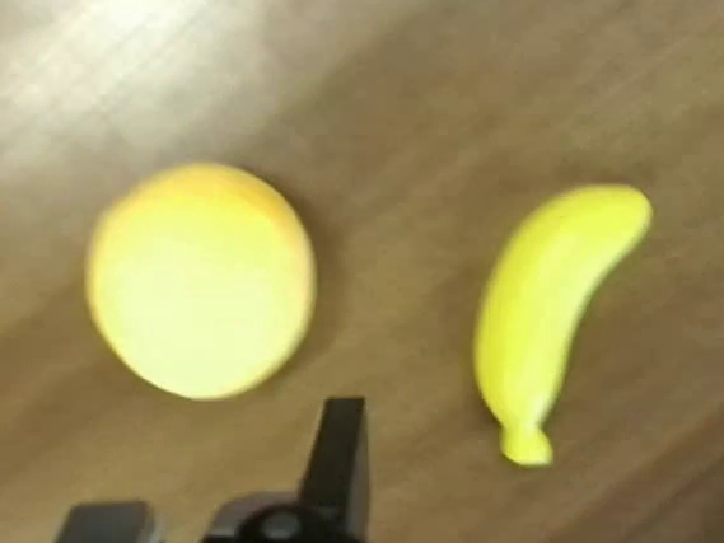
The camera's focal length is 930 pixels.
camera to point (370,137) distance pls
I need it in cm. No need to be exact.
The camera is 31 centimetres from point (370,137).
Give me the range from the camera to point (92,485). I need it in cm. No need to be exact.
About 34 centimetres from the camera.
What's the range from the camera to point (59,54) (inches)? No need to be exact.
Close to 12 inches.
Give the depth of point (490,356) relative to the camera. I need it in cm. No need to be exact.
31 centimetres from the camera.
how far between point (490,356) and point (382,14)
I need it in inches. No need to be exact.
My estimate is 5 inches.
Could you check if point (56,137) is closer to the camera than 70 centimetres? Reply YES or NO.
YES
